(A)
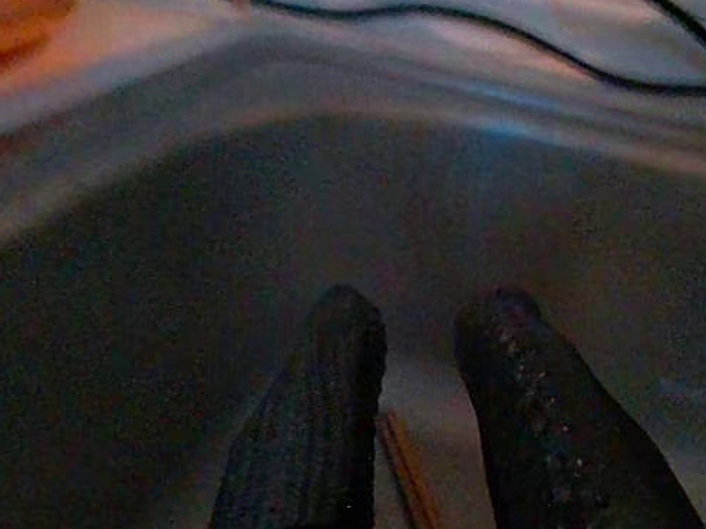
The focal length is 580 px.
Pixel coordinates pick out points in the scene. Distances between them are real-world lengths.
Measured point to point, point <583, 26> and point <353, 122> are 5.4 inches apart.
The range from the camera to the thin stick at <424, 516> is 11.1 inches.
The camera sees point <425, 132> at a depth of 9.7 inches.
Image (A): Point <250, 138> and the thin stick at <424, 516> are 7.7 inches apart.
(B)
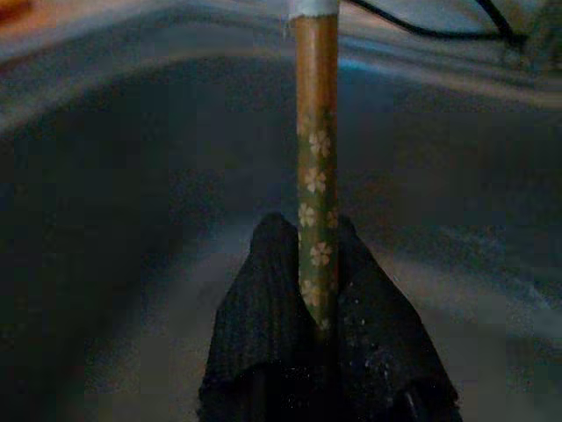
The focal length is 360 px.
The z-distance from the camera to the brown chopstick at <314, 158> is 2.6 inches.
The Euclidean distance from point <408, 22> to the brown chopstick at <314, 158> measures 10.1 inches.
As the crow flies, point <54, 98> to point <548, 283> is 13.5 inches.
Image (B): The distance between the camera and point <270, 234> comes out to 3.1 inches.
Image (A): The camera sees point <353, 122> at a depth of 9.6 inches.
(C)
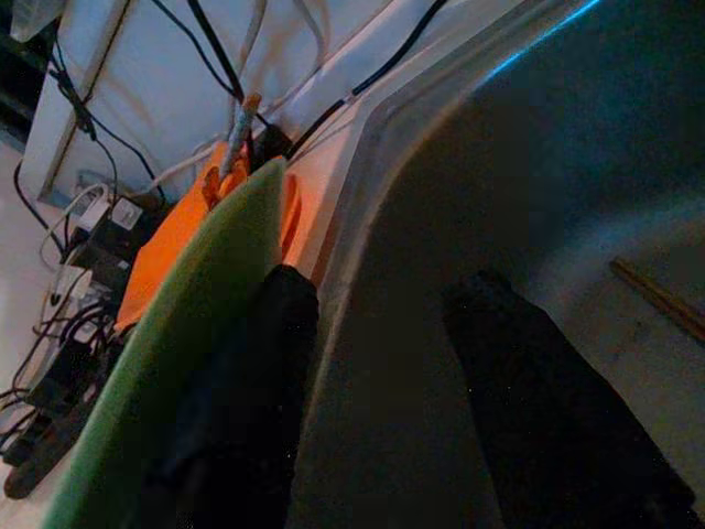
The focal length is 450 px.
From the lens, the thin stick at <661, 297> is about 11.5 inches away.
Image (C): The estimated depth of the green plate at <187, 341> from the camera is 2.6 inches.
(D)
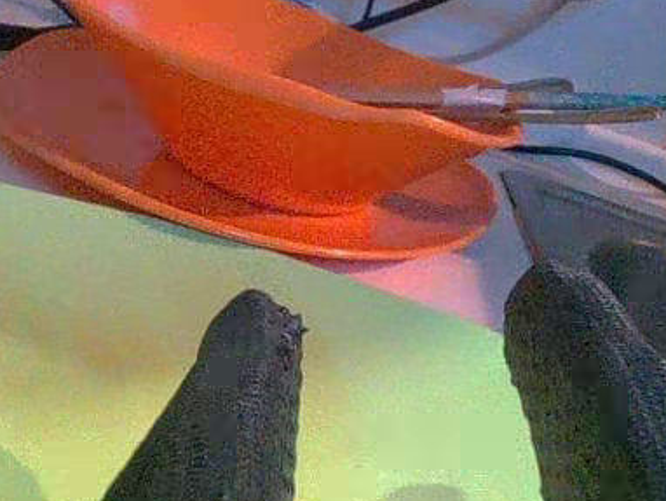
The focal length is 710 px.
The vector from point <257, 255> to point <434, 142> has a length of 2.6 inches.
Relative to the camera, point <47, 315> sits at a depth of 6.9 inches.
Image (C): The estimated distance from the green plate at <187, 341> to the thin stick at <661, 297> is 12.6 inches.
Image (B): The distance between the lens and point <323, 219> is 2.6 inches.
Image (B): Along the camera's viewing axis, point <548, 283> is 10.6 inches out.
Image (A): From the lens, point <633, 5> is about 10.9 inches away.
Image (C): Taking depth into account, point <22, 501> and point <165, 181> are 17.3 inches apart.
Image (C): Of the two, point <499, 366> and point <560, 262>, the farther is point <560, 262>.
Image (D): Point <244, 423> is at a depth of 2.8 inches.
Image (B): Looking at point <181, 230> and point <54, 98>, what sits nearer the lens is point <54, 98>.
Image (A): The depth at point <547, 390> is 2.7 inches.
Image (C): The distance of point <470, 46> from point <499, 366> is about 10.5 inches.
